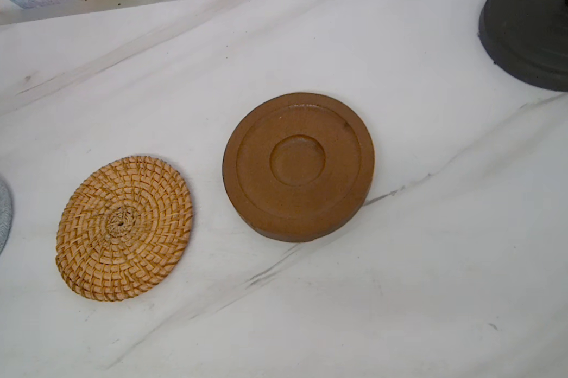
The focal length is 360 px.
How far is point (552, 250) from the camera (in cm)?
21.8
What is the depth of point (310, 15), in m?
0.33
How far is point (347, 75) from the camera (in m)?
0.29
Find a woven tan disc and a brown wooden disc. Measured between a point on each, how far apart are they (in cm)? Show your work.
Woven tan disc: pixel (125, 228), depth ≈ 26.9 cm
Brown wooden disc: pixel (298, 153), depth ≈ 26.8 cm
Offset in the image plane ≈ 13.8 cm
Depth offset = 26.9 - 26.8 = 0.1 cm
Straight-line distance = √(offset in the image plane² + depth offset²) = √(13.8² + 0.1²) = 13.8 cm
